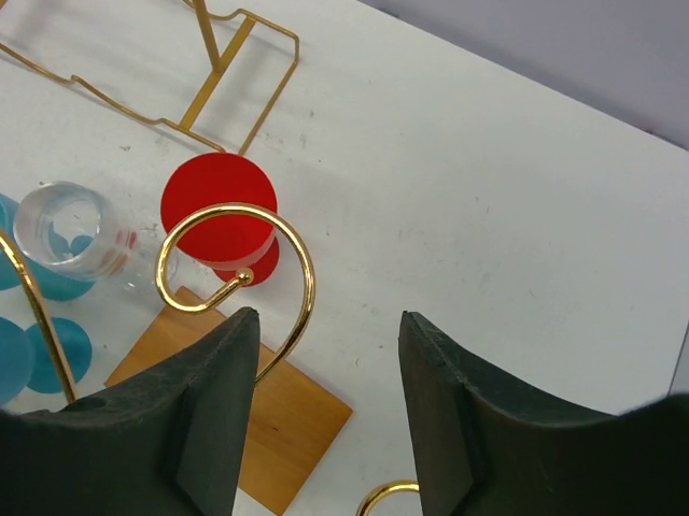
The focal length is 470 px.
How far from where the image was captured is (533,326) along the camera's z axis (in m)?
0.51

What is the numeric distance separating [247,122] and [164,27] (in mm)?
149

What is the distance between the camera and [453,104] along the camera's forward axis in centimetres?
54.4

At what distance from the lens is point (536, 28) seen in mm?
498

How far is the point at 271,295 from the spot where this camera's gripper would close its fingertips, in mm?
350

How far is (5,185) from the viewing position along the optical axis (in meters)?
0.48

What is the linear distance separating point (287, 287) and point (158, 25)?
336 millimetres

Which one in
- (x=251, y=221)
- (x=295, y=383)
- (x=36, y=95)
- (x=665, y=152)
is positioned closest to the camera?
(x=251, y=221)

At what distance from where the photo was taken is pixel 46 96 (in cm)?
50.2

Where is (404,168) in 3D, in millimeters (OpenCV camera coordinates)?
(67, -101, 527)

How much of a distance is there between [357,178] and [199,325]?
22.9 centimetres

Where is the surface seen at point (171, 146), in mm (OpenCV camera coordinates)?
(-189, -122, 506)

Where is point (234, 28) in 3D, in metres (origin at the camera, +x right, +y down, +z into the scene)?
(-0.127, -0.265, 0.534)

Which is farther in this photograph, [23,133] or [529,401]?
[23,133]

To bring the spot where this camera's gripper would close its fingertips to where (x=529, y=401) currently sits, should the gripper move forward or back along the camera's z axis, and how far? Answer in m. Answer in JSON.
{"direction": "back", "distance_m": 0.074}

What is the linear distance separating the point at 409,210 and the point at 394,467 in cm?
27.1

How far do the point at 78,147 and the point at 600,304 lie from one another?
599 mm

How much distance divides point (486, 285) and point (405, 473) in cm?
21.5

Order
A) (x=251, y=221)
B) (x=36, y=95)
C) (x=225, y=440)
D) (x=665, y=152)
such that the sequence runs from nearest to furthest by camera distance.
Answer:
(x=225, y=440)
(x=251, y=221)
(x=36, y=95)
(x=665, y=152)

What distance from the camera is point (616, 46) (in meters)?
0.48

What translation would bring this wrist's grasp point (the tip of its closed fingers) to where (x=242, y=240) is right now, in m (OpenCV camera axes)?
(-0.067, -0.031, 0.184)

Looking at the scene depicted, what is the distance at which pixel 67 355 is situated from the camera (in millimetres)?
460

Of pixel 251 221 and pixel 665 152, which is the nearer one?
pixel 251 221

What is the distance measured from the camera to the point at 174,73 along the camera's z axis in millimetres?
519

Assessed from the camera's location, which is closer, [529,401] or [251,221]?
[529,401]

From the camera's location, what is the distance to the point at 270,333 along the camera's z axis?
48.5cm

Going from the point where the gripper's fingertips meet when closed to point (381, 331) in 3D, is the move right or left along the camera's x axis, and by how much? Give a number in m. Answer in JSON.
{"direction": "right", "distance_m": 0.045}
